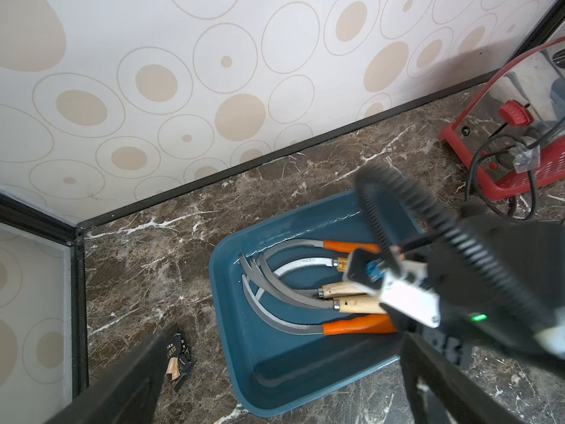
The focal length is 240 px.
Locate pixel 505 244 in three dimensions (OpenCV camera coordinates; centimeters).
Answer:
(12.6, 1.7, 13.2)

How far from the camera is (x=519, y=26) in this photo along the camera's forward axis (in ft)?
1.861

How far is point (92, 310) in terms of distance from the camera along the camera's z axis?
437mm

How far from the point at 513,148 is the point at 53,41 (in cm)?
65.9

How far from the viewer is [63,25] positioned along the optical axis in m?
0.275

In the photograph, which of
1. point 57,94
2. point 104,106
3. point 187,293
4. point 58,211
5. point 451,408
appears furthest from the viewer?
point 58,211

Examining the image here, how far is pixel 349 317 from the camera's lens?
40.7 centimetres

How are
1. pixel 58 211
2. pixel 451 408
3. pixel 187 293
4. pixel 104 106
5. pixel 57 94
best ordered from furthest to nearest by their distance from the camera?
pixel 58 211, pixel 187 293, pixel 104 106, pixel 57 94, pixel 451 408

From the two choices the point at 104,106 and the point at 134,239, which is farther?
the point at 134,239

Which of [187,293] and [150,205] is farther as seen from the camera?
[150,205]

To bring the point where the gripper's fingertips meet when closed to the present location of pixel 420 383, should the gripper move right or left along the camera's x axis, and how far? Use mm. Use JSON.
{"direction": "right", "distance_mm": 48}

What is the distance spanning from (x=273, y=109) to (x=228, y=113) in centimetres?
9.4

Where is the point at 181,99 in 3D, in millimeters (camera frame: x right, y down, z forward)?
(-171, -178, 402)

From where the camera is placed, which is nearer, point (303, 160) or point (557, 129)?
point (557, 129)

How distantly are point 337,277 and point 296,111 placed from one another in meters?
0.337

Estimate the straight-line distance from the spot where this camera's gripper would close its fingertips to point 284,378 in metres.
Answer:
0.337

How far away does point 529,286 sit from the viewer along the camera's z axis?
0.116 metres

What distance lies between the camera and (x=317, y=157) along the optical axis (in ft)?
1.801

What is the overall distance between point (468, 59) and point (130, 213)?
0.884m

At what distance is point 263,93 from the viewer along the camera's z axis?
1.491ft

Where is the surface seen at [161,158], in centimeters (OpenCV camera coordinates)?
(-24.4, -10.2, 48.0)

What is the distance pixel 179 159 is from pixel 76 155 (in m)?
0.165

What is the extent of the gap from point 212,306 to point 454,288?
386 millimetres

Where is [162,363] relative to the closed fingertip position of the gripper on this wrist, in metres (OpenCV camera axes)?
(-0.047, 0.005, -0.003)

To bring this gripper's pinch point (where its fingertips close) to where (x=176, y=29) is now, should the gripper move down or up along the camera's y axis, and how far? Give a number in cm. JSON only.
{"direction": "up", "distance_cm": 28.2}

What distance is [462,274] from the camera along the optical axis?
144 mm

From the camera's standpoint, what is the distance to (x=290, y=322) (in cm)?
40.9
